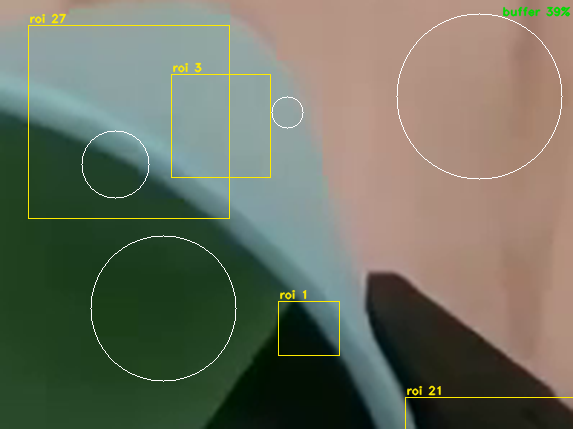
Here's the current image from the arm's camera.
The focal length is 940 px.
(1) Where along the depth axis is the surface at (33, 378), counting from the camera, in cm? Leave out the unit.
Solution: 13.8
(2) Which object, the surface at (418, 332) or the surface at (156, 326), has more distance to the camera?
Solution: surface at (156, 326)
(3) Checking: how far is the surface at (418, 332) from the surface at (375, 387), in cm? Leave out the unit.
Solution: 2.0
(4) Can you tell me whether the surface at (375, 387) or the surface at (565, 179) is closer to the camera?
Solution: surface at (375, 387)
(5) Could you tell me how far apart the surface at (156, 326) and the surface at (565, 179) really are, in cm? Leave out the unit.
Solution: 11.7
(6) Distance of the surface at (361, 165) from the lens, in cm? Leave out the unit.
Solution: 21.9
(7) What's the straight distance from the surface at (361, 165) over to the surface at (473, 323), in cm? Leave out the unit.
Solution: 5.4
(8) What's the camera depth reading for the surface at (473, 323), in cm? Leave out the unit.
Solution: 24.0
